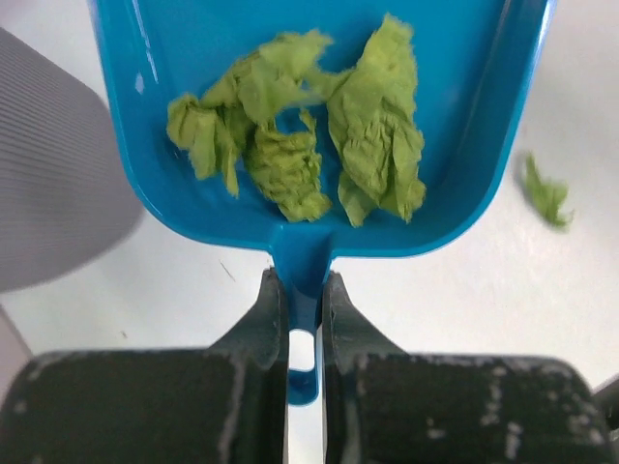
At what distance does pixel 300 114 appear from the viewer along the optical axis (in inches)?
4.96

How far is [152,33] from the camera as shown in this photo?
0.383 feet

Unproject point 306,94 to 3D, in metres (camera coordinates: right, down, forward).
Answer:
(-0.002, -0.043, 0.115)

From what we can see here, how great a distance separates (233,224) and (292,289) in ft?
0.10

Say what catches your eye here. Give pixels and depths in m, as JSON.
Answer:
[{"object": "paper scraps", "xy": [300, 126], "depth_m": 0.129}]

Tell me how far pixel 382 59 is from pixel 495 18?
36 millimetres

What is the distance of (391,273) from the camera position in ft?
1.27

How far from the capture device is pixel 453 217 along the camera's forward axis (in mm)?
123

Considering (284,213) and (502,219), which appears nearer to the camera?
(284,213)

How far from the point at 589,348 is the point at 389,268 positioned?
0.695 ft

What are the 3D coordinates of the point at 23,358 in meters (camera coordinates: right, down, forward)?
(-0.329, 0.140, 0.426)

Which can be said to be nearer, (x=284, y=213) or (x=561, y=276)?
(x=284, y=213)

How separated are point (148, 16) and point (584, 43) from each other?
427 millimetres

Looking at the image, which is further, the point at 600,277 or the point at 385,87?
the point at 600,277

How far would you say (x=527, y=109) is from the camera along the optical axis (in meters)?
0.38

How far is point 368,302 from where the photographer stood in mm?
390

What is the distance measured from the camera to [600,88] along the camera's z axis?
369 millimetres

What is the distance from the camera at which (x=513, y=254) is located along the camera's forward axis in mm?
377
